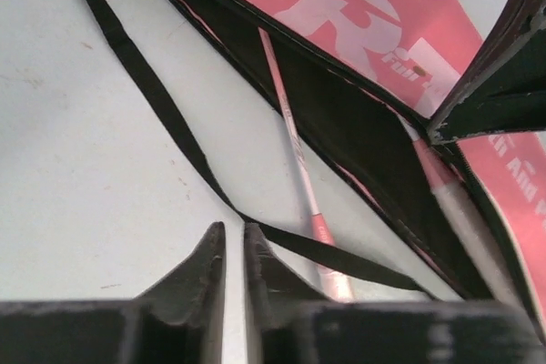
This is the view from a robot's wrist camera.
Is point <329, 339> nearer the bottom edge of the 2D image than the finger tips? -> Yes
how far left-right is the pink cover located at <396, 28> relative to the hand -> 13.8 centimeters right
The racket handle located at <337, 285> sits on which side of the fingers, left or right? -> Right
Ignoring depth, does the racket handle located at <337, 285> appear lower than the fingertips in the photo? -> Yes
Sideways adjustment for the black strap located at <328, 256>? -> 8.1 centimeters right
